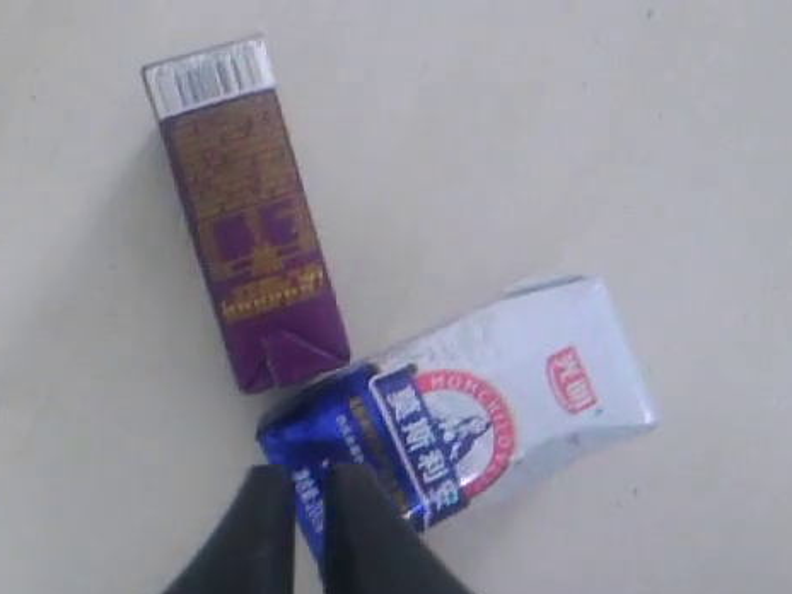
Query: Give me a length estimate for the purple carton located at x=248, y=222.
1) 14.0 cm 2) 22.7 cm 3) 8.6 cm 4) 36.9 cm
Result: 3) 8.6 cm
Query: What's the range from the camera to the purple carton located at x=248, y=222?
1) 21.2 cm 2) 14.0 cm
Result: 1) 21.2 cm
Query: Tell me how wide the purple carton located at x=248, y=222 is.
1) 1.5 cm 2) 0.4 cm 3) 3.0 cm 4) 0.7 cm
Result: 3) 3.0 cm
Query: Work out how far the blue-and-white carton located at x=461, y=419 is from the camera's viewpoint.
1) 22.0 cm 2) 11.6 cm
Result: 1) 22.0 cm
